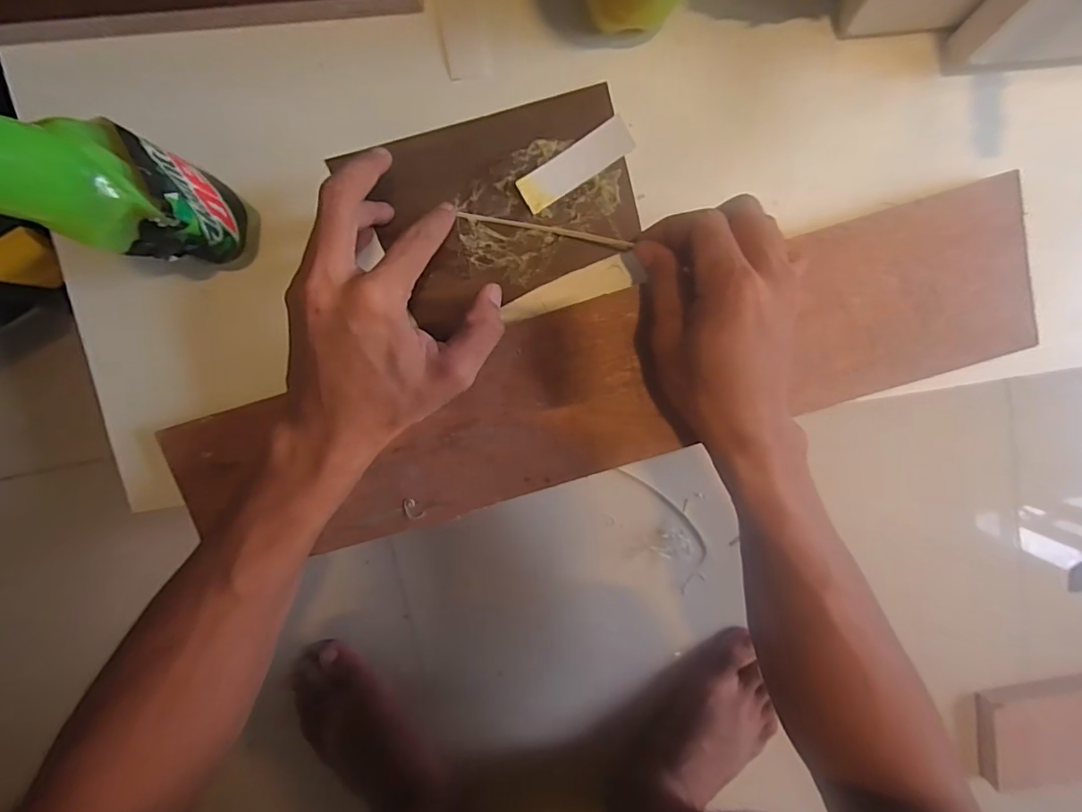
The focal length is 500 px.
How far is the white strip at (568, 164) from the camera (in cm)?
31.5
